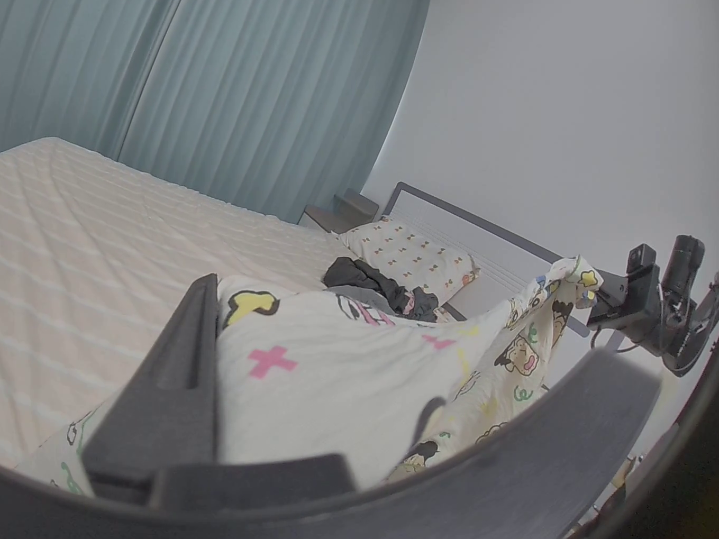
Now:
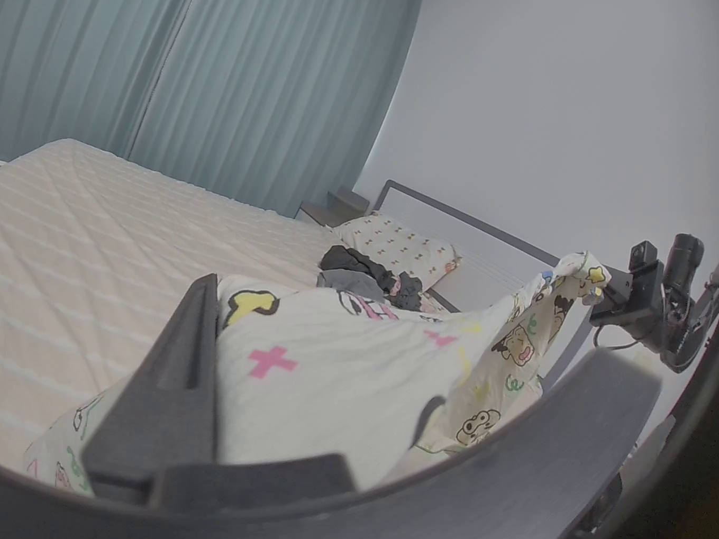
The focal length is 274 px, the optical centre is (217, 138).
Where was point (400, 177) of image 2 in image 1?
[412, 179]
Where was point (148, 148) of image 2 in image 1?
[139, 147]
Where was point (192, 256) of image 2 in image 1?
[169, 271]
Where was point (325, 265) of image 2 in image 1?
[329, 281]
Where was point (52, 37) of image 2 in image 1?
[38, 31]
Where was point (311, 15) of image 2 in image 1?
[314, 5]
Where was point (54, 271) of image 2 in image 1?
out of view
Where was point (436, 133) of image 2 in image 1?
[451, 131]
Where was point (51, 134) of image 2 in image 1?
[38, 133]
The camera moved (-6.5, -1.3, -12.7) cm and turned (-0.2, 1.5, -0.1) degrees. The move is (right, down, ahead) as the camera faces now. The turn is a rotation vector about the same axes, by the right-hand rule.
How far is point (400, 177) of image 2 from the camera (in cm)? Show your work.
Same point in image 1: (412, 179)
Lens distortion: too large to triangulate
Estimated depth ≈ 163.3 cm
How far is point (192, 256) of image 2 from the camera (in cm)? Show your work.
Same point in image 1: (169, 271)
Lens distortion: too large to triangulate
Estimated depth ≈ 78.4 cm
